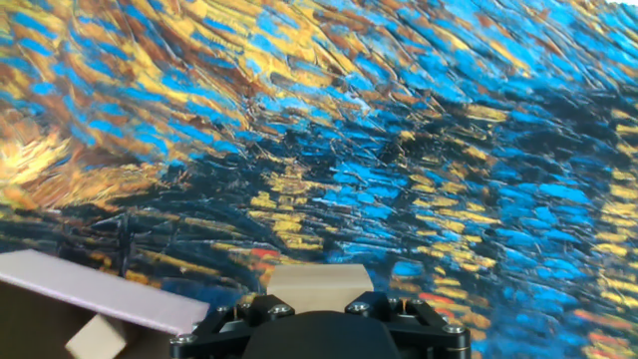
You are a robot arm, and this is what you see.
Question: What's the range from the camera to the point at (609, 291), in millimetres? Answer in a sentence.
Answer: The range from the camera to the point at (609, 291) is 356 mm.

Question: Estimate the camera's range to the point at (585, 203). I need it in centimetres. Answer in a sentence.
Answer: The point at (585, 203) is at a depth of 35.8 cm.

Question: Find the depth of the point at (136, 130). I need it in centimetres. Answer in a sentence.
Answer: The point at (136, 130) has a depth from the camera of 35.2 cm.

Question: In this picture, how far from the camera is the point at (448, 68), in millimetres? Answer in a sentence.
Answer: Along the camera's viewing axis, the point at (448, 68) is 360 mm out.

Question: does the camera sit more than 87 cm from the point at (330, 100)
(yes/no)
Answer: no

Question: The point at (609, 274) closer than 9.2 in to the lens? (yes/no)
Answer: no

